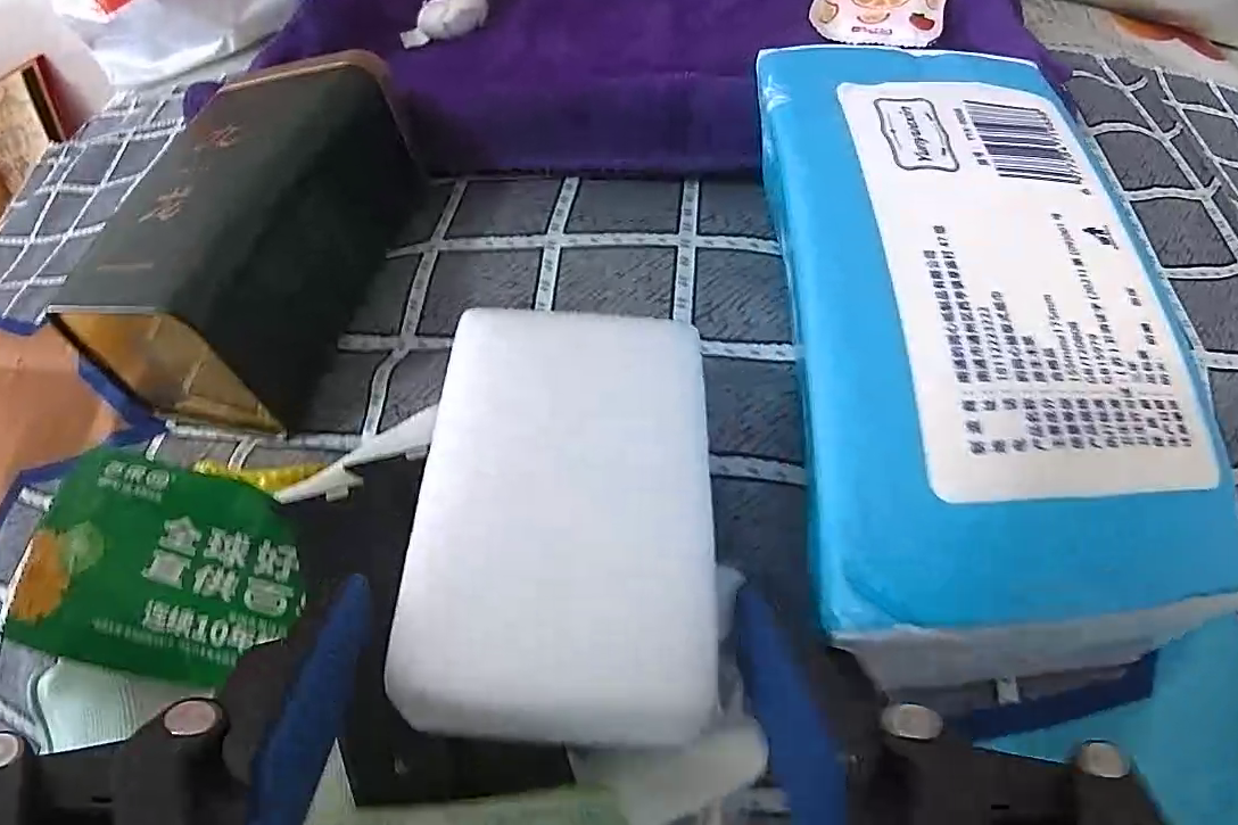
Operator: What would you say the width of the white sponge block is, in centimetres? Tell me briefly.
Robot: About 4.8 centimetres across.
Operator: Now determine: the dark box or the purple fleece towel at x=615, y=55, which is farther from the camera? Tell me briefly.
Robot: The farther one is the purple fleece towel.
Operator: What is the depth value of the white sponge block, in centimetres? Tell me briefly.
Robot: 10.0 centimetres.
